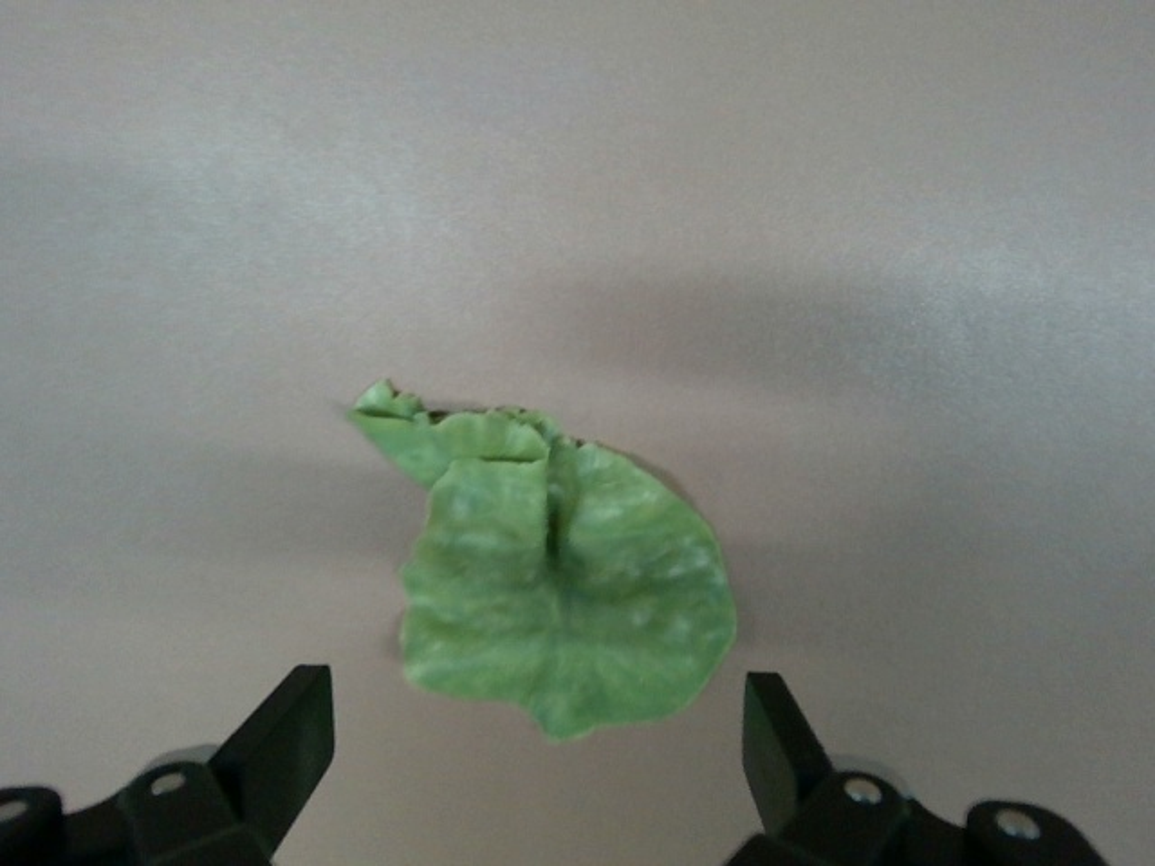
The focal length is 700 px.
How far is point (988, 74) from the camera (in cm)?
20.5
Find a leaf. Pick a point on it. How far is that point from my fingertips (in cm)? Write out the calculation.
Where the fingertips would meet: at (539, 705), depth: about 16.4 cm
Leaf: at (558, 578), depth: about 23.2 cm
Ahead = object depth - fingertip depth = 23.2 - 16.4 = 6.8 cm
Right of the fingertips: about 0.2 cm
Down from the fingertips: about -1.7 cm
Total distance = sqrt(ahead^2 + right^2 + down^2) = sqrt(6.8^2 + 0.2^2 + (-1.7)^2) = 7.0 cm
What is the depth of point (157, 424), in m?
0.230
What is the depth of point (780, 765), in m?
0.121
